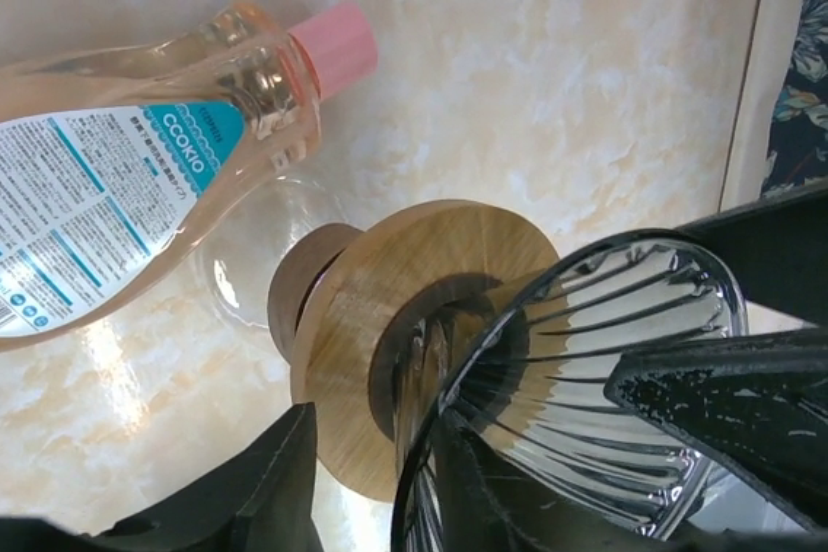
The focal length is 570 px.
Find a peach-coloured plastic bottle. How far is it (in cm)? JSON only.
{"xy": [61, 181], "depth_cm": 19.0}
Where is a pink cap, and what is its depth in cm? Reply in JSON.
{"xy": [337, 40], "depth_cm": 22.7}
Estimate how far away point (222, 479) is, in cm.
9.5
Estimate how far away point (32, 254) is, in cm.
19.4
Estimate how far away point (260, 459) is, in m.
0.105
